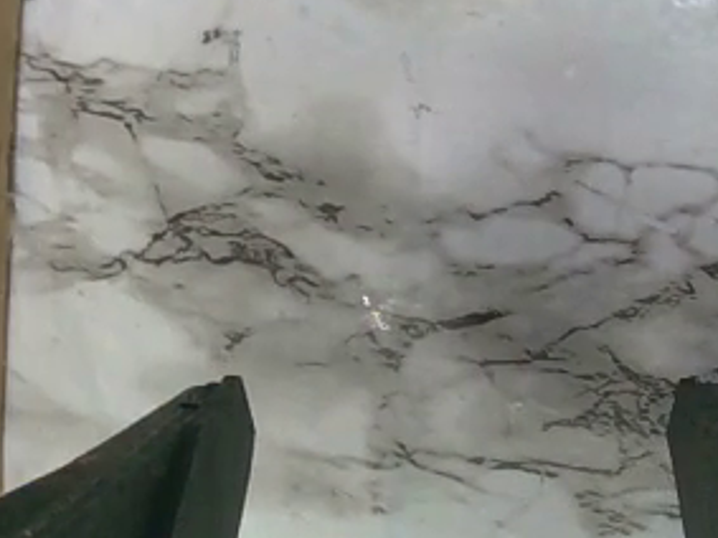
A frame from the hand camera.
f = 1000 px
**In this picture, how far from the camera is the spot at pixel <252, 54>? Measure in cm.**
18.4 centimeters.

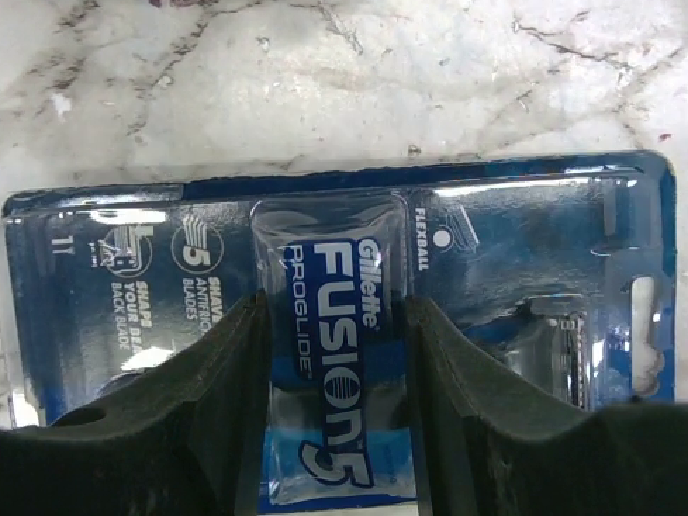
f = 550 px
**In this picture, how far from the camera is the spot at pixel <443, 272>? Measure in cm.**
15.8 centimeters.

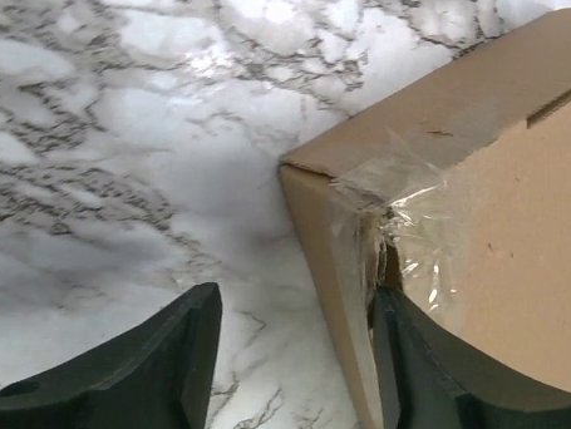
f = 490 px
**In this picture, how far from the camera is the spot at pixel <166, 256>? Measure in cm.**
16.9 centimeters.

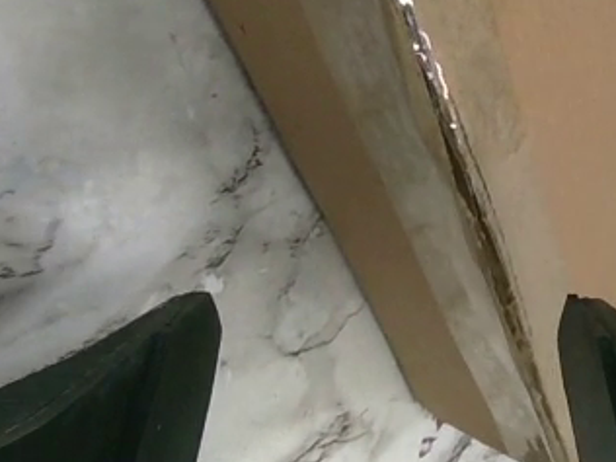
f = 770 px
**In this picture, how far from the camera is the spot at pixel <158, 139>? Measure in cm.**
17.4 centimeters.

